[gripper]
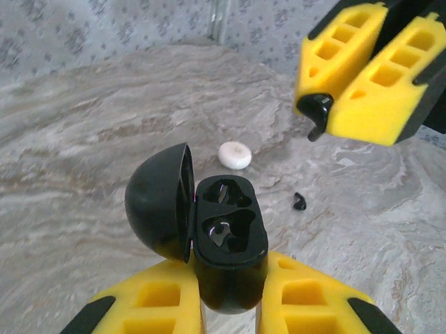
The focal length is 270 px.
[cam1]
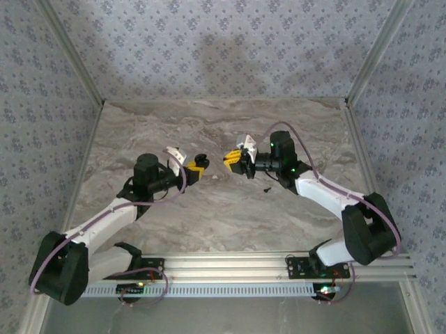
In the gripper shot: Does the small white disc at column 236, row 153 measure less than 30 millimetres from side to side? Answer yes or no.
no

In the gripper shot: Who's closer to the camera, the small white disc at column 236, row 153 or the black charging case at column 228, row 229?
Should be the black charging case.

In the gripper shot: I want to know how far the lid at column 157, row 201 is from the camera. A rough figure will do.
Estimated at 65 millimetres.

